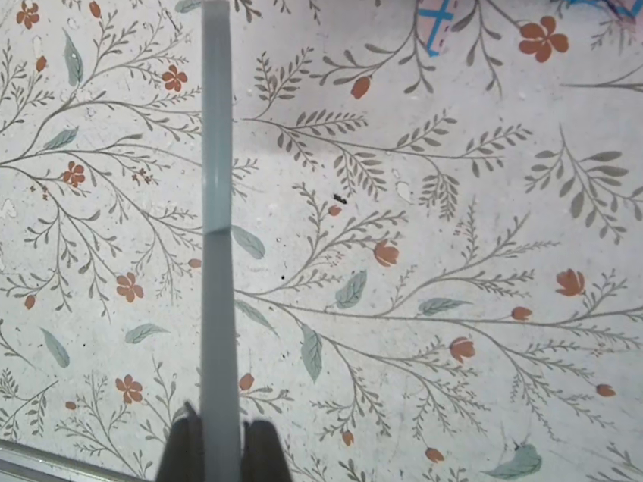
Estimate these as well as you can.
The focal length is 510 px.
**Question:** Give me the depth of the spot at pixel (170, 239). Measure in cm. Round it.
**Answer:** 29 cm

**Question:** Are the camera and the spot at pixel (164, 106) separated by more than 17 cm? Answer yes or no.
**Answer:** Yes

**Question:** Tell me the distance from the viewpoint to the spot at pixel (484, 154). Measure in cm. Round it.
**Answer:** 25 cm

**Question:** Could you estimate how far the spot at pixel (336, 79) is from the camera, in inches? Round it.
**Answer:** 10 in

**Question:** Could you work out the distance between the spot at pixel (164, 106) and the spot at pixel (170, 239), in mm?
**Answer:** 73 mm

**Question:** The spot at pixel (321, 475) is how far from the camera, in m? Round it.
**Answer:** 0.31 m

